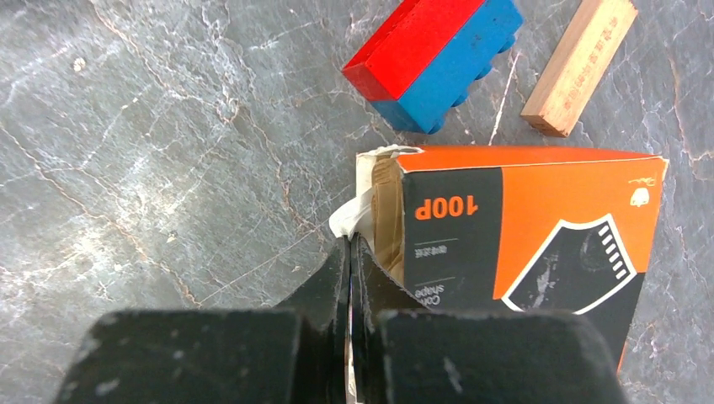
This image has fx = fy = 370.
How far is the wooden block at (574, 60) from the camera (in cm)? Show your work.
Actual size ≈ 2.9 cm
Endpoints: (554, 49), (602, 76)
Apparent size = sqrt((602 - 554)^2 + (76 - 49)^2) = 55 px
Depth = focal length * actual size / apparent size = 370 * 2.9 / 55 = 19.5 cm
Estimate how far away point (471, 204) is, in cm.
13.2
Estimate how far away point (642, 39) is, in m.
0.214
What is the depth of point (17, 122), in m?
0.130
